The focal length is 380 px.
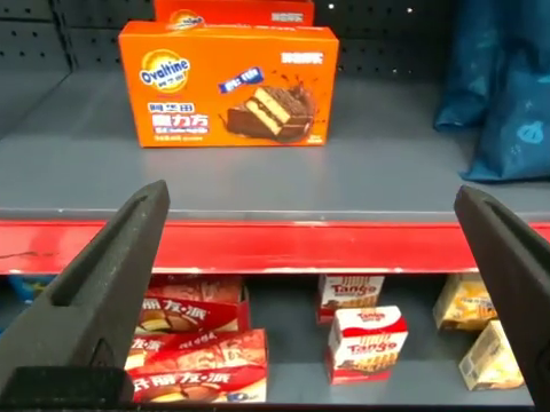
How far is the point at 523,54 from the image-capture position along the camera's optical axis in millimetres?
295

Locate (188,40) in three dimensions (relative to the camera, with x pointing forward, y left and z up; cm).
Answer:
(29.5, 6.7, 13.0)

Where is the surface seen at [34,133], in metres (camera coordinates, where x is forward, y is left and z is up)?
(0.376, 0.235, 0.072)

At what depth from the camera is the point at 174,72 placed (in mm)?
311

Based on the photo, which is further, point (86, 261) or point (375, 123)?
point (375, 123)

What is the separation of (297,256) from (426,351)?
18.48 inches

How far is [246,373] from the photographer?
0.520m

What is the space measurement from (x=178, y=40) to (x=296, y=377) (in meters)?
0.514

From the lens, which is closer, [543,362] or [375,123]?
[543,362]

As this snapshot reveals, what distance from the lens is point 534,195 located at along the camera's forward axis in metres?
0.299

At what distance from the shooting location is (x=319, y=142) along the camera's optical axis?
35.9cm

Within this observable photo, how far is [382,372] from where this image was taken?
1.893ft

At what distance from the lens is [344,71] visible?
50.5 cm

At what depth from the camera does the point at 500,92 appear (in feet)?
1.040

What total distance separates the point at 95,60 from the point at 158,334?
0.390 meters

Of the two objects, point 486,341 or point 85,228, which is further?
point 486,341

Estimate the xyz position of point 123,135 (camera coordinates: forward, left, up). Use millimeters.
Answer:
(373, 148, 69)

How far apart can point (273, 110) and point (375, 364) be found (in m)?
0.423

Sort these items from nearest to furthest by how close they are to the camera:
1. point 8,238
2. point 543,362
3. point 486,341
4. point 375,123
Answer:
point 543,362, point 8,238, point 375,123, point 486,341

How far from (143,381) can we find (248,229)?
354mm

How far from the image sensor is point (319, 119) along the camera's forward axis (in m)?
0.344

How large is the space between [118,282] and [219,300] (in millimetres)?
502

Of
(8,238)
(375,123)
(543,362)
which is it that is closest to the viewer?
(543,362)
